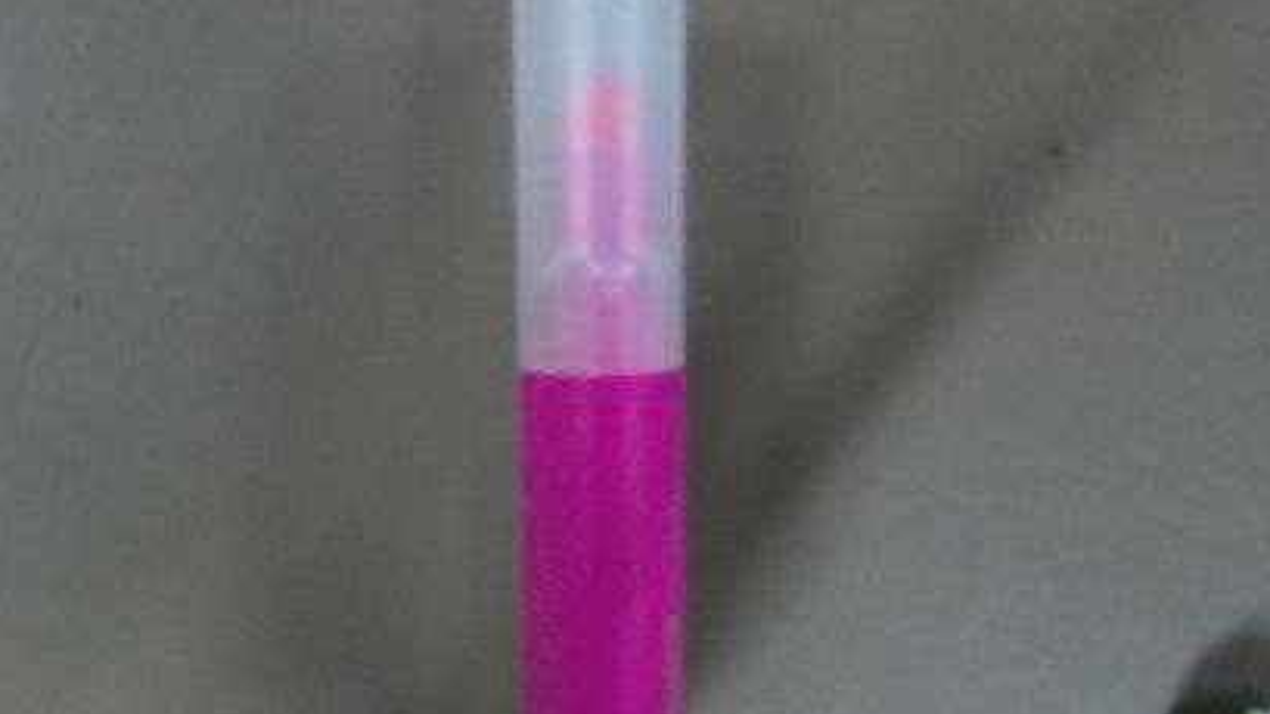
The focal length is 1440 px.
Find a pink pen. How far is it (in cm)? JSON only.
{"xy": [600, 20], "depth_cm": 13.1}
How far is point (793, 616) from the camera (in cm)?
16.1
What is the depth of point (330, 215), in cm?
15.4
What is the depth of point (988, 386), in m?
0.15
